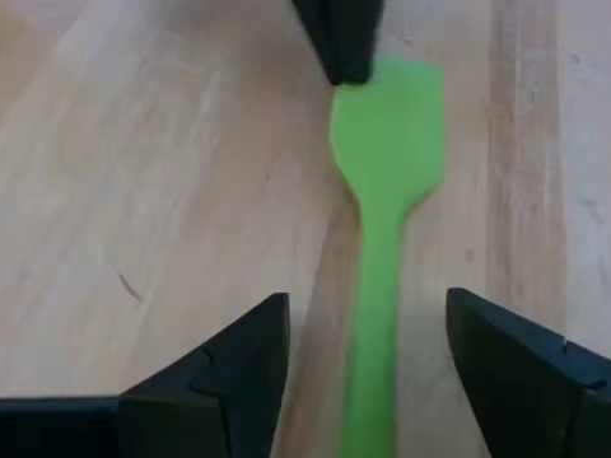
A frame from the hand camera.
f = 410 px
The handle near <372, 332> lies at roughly 10.8 centimeters from the camera.
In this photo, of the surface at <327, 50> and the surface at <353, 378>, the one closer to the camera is the surface at <353, 378>.
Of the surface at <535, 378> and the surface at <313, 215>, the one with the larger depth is the surface at <313, 215>.
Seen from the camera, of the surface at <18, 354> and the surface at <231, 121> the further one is the surface at <231, 121>.
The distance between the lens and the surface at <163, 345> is 11.5 centimeters.
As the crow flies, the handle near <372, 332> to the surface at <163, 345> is 5.8 centimeters.
